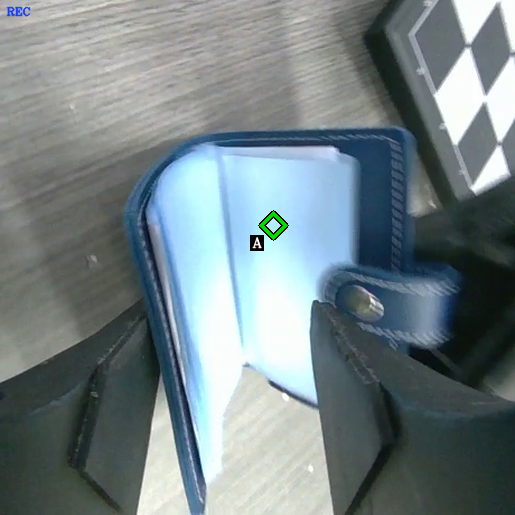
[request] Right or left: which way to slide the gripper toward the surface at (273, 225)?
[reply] Right.
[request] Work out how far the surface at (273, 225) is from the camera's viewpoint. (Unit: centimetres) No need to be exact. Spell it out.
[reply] Sixteen centimetres.
